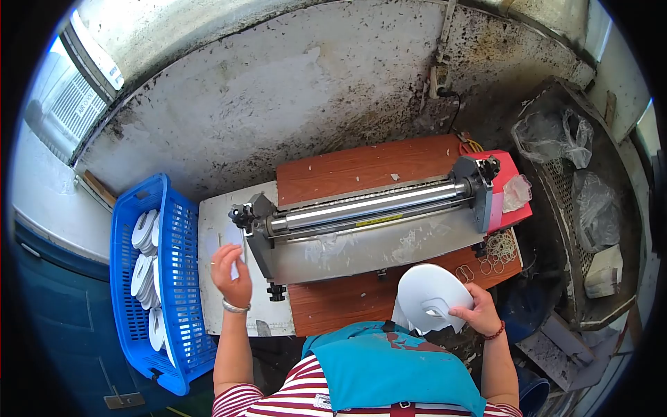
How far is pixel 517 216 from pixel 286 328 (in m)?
0.764

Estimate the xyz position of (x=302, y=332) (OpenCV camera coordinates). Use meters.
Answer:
(-0.116, 0.395, 0.564)

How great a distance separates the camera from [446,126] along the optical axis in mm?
893

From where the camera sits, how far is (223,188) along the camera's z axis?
98.6 cm

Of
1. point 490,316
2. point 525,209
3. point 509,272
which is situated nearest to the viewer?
point 490,316

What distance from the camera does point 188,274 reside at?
621 mm

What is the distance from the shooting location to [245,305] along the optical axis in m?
0.346

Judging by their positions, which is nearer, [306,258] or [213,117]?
[306,258]

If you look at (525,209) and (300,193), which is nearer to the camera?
(525,209)

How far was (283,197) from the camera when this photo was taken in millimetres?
732

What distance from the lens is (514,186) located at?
1.315ft

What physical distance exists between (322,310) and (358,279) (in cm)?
15.0

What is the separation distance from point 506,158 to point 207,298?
1.118 metres

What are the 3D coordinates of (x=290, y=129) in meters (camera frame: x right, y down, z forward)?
(-0.190, -0.280, 0.758)

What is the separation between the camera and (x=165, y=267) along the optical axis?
0.479 m

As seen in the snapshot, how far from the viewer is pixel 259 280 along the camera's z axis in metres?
0.632

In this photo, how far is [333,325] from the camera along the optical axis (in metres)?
0.571

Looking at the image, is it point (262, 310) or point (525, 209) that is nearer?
point (525, 209)

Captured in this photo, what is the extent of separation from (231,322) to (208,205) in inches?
23.37

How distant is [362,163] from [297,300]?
1.686 ft

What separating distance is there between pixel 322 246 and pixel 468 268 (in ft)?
1.568

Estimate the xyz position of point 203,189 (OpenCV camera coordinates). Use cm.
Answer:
(-71.7, -7.7, 94.7)

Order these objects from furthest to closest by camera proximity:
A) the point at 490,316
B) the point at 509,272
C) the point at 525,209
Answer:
the point at 509,272
the point at 525,209
the point at 490,316
